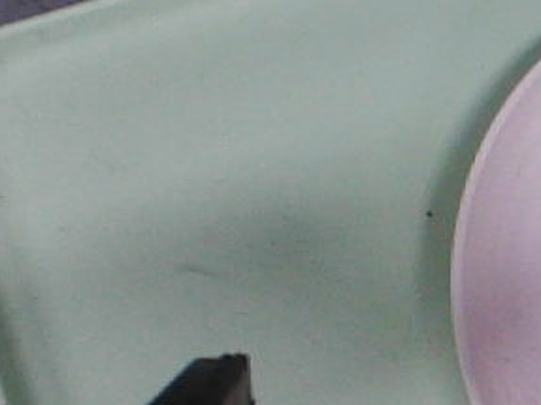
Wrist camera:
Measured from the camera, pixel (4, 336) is 27.4 centimetres away.
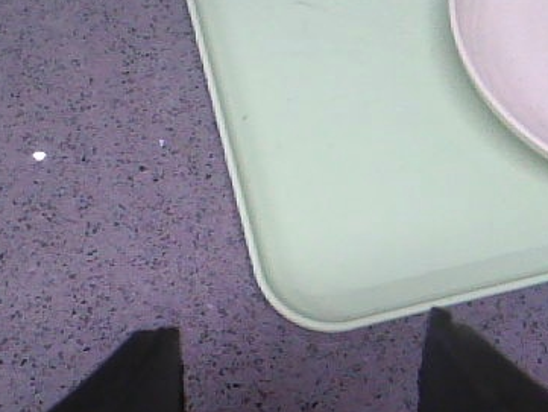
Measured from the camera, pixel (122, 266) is 33.4 centimetres away.
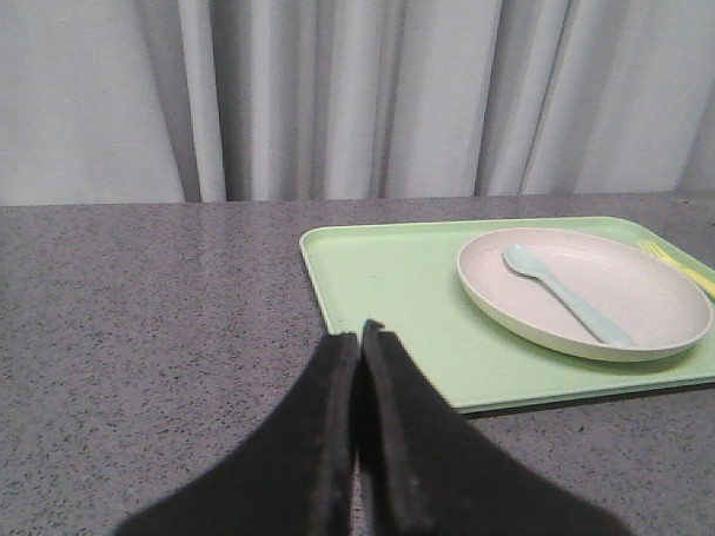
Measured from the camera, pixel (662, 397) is 40.1 centimetres away.
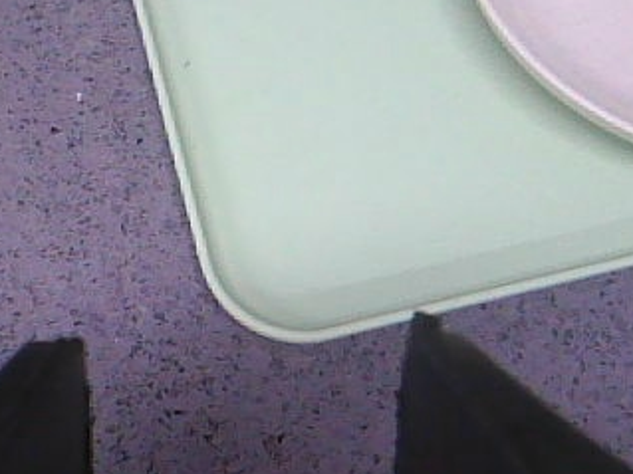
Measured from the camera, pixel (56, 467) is 10.5 centimetres away.
